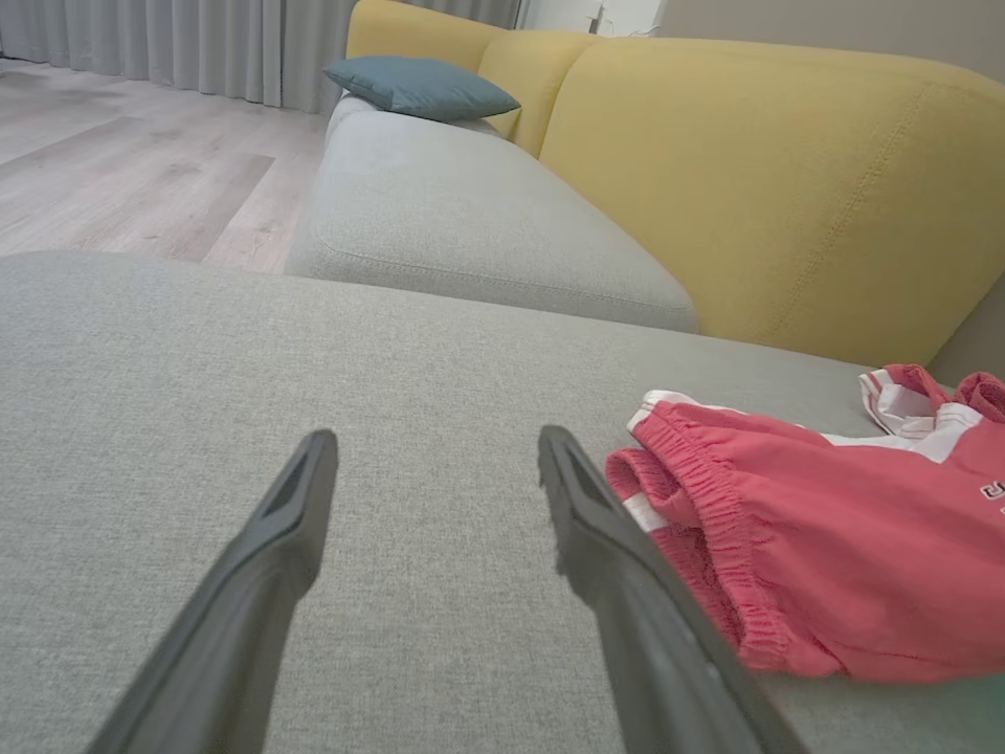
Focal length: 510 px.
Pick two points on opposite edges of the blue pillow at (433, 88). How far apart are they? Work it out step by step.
True size ≈ 64.9 cm
Edge pixels: (325, 68), (519, 105)
Size in pixels = √((519 - 325)² + (105 - 68)²) = 197 px
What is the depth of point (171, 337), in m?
0.309
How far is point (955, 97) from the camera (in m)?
0.515
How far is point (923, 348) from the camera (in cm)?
67.7
